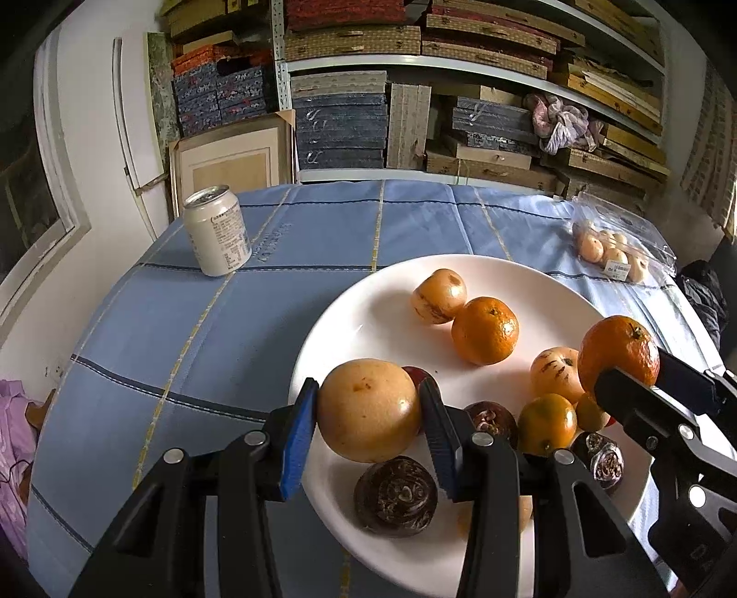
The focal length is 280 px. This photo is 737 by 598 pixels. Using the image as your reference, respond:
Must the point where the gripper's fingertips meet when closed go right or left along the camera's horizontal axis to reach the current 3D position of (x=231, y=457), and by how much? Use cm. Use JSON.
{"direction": "left", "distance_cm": 3.9}

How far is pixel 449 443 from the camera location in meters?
0.076

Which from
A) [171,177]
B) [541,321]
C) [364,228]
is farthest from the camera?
[171,177]

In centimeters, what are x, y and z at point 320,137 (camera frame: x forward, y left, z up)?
(102.0, 21.0, 74.6)

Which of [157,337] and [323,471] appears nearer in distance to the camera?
[323,471]

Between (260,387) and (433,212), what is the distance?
1.025 feet

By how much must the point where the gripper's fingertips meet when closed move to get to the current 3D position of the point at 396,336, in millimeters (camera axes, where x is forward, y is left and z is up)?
(78, -20, 17)

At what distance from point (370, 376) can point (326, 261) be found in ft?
0.683

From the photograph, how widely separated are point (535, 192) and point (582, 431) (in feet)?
4.183

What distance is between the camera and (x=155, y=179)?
94.4cm

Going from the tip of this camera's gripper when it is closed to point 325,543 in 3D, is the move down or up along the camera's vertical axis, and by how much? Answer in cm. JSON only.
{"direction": "down", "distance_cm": 9.2}

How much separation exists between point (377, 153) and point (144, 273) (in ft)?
3.471

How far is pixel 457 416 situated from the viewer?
90 millimetres

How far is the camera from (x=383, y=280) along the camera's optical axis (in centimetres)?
21.7

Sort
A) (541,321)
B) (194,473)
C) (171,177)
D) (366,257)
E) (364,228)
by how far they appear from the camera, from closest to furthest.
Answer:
(194,473)
(541,321)
(366,257)
(364,228)
(171,177)

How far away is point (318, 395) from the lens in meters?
0.111

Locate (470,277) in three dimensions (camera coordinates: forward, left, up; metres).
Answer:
(0.234, -0.088, 0.031)

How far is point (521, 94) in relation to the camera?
0.851m

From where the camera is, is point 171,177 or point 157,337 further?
point 171,177

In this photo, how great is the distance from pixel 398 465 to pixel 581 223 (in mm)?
390

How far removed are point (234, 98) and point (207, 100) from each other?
0.157 m

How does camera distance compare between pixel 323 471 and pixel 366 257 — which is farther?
pixel 366 257

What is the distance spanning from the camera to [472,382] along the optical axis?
0.183 meters

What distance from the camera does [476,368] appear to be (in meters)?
0.189

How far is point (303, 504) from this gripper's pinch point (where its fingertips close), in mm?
85

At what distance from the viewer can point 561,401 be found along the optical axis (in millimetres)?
127

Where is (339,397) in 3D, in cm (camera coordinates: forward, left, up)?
(10.2, 1.1, -3.1)
